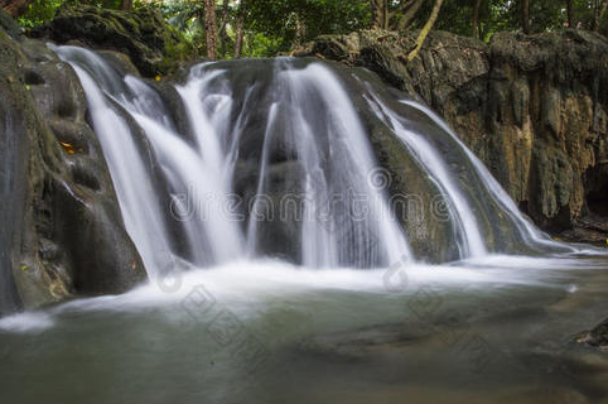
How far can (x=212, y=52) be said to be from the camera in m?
14.2

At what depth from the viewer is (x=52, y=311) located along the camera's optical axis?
3.34 m

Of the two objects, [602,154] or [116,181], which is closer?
[116,181]

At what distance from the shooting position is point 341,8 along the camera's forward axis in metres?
14.7

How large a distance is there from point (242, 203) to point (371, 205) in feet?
4.59

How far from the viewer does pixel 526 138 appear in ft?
30.7

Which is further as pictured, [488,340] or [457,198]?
[457,198]

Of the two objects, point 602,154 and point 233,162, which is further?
point 602,154

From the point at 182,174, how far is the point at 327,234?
171 centimetres

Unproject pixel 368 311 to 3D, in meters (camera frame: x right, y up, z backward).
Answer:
(0.44, -0.73, -3.46)

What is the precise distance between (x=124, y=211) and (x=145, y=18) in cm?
524

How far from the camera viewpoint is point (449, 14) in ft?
50.3

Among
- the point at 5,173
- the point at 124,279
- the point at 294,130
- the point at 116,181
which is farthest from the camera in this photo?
the point at 294,130

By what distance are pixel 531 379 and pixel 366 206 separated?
355 centimetres

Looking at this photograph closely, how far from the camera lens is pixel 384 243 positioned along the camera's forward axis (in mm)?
5334

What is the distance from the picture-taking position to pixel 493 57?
935 centimetres

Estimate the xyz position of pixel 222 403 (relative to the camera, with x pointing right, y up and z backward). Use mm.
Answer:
(-316, -782, -2026)

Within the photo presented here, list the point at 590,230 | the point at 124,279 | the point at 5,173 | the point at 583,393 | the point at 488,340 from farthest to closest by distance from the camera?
the point at 590,230
the point at 124,279
the point at 5,173
the point at 488,340
the point at 583,393

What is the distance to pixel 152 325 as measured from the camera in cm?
312

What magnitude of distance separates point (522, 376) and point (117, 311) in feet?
8.03

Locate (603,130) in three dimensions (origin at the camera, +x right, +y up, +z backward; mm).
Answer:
(5815, 1383, -9816)

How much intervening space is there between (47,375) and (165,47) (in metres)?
7.07

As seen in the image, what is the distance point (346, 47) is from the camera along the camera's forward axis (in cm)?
902
